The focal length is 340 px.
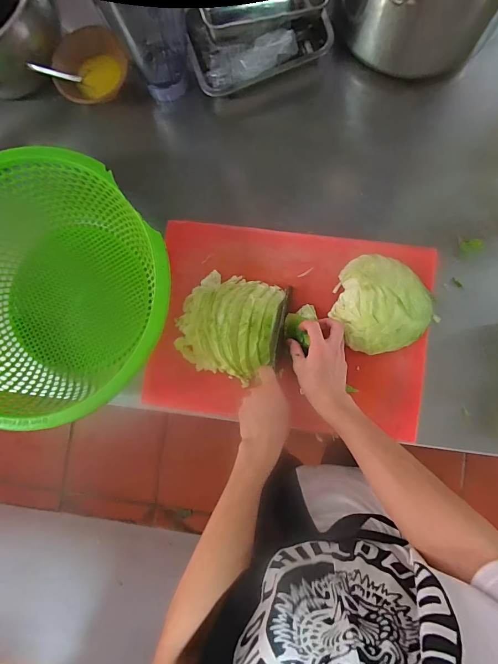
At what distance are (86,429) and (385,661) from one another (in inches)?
65.28

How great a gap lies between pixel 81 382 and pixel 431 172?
33.51 inches

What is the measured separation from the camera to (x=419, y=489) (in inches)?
14.71

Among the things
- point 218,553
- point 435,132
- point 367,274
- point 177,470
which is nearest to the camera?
point 218,553

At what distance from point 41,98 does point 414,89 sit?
825 millimetres

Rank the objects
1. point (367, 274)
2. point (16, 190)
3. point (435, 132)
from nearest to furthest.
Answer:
point (367, 274) → point (16, 190) → point (435, 132)

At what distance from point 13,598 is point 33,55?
1482mm

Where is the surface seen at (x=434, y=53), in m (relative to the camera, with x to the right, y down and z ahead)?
(0.348, -0.523, 0.632)

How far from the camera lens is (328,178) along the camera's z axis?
2.742ft

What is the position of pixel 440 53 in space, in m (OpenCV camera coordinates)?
(0.357, -0.519, 0.628)

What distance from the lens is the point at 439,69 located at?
25.59 inches

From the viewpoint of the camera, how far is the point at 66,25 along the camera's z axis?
2.456ft

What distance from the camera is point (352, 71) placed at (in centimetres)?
72.2

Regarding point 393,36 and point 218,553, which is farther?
point 393,36

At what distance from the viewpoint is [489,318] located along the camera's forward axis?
2.071 feet

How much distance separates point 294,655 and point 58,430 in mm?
1672

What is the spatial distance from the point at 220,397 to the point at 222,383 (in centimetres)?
2.6

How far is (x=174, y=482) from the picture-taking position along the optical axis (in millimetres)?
1530

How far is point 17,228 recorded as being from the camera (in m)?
0.668

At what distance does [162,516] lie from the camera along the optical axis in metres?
1.564

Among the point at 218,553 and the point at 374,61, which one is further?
the point at 374,61

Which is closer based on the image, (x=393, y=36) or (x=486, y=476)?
(x=393, y=36)

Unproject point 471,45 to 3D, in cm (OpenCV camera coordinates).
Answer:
(40.6, -52.3, 61.5)
